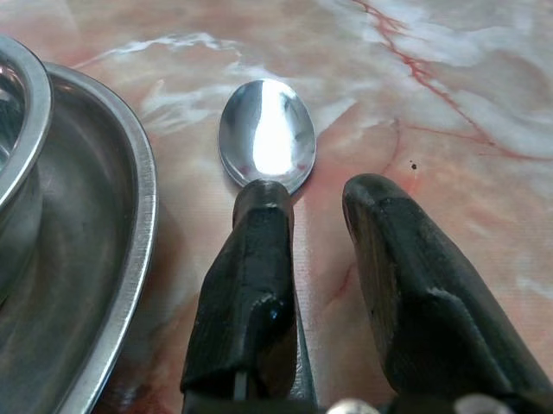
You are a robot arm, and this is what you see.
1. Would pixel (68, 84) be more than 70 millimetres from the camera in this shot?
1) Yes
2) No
1
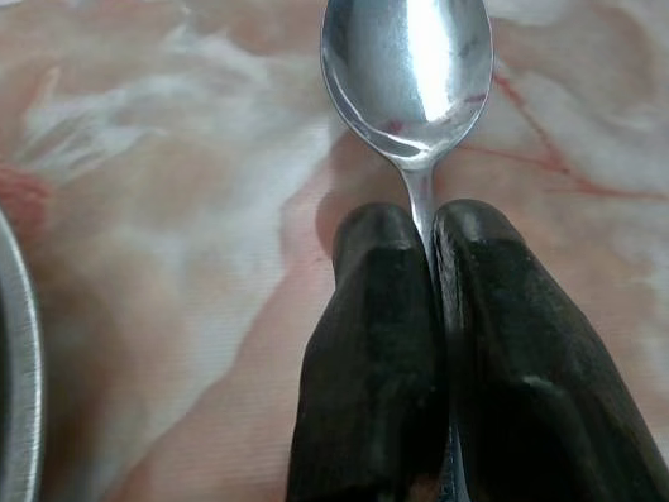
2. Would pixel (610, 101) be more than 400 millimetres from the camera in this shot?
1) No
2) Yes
1
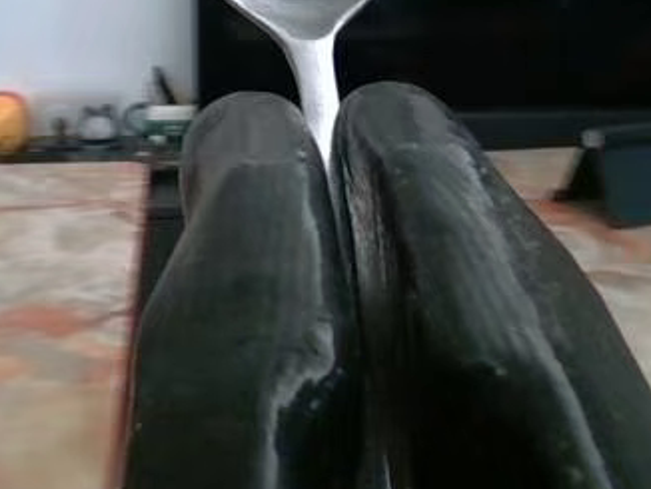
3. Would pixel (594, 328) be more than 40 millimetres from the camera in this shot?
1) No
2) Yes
2
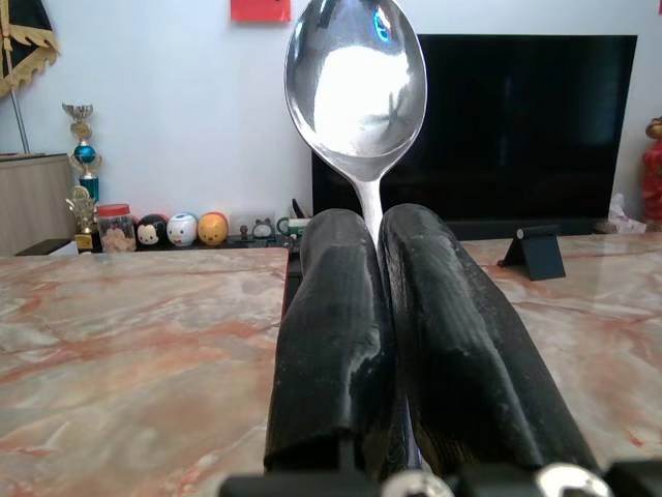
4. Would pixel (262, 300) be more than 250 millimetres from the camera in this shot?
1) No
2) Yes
2
